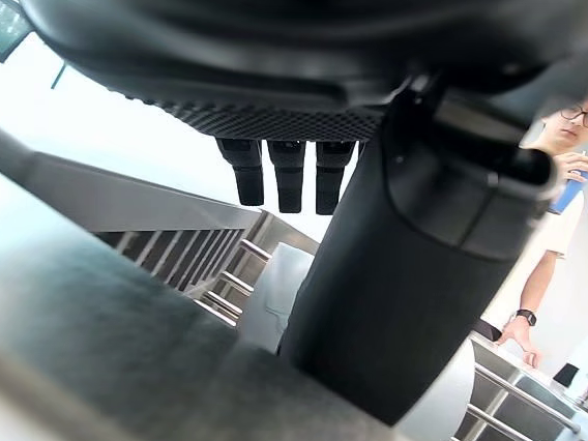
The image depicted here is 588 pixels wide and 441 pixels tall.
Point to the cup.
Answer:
(269, 299)

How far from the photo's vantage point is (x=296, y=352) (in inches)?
2.74

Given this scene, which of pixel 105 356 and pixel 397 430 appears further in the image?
pixel 397 430

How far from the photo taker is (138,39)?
47mm

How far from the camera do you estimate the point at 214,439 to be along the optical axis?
0.039 meters

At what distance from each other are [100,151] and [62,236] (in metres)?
0.044

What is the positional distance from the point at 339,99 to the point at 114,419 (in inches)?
2.14

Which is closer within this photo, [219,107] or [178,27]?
[178,27]

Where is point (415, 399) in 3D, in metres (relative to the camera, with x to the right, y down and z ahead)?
(0.025, 0.036, 0.060)

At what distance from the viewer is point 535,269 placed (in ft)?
3.258

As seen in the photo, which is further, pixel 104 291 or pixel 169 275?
pixel 169 275

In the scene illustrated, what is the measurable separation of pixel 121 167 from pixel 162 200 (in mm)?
25

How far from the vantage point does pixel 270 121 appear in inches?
2.97

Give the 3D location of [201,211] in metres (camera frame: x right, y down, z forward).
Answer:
(-0.047, -0.004, 0.162)

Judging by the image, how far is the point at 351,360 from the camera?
2.34 inches

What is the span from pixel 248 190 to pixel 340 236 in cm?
9.4

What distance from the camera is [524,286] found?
994 millimetres

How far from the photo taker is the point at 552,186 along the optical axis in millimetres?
45
